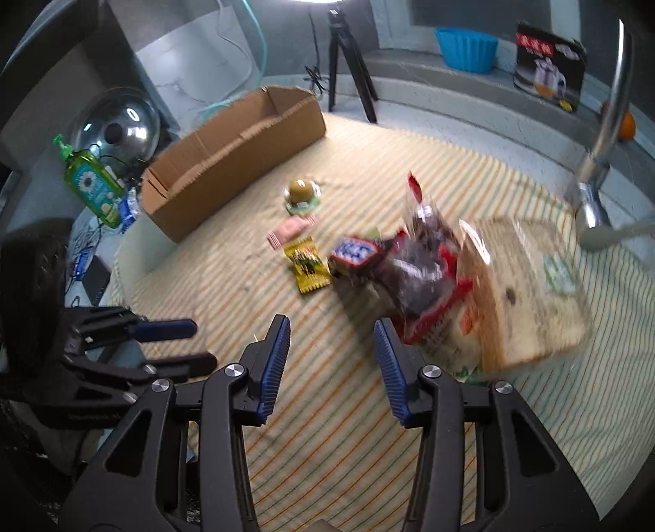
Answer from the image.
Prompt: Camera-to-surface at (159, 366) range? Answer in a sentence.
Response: Along the camera's viewing axis, the surface at (159, 366) is 12.1 cm out.

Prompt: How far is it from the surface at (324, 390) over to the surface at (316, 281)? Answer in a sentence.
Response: From the surface at (324, 390) to the surface at (316, 281) it is 8.7 cm.

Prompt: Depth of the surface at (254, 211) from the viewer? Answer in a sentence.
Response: The camera sees the surface at (254, 211) at a depth of 27.5 cm.

